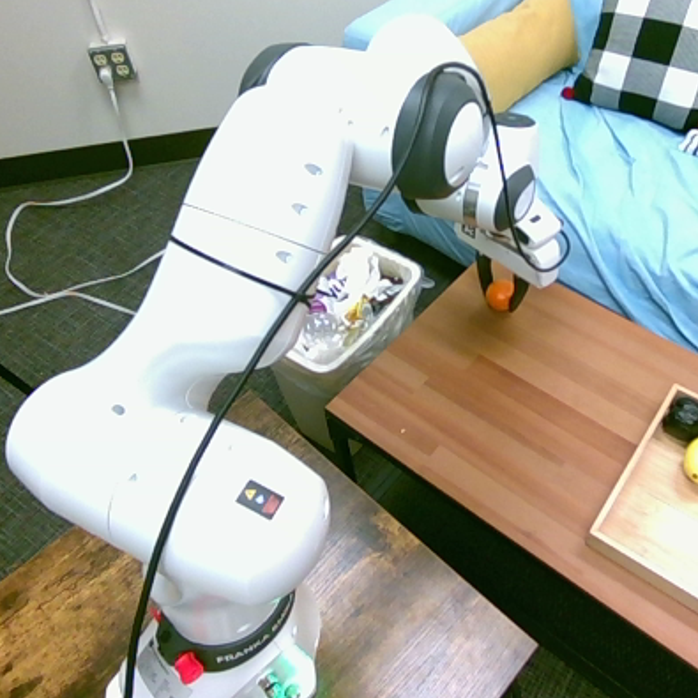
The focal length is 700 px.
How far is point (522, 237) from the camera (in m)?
1.047
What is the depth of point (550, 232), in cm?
105.0
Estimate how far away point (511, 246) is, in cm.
110.5
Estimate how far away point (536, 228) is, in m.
1.046
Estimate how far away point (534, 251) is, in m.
1.052
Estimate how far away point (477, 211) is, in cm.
95.0
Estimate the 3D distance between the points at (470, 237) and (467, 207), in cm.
22.1
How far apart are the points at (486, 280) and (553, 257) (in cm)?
17.5
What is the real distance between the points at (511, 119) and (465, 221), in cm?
15.8
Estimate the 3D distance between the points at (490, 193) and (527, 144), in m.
0.101
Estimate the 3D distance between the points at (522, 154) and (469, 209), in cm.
10.8
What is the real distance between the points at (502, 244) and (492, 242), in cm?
2.5
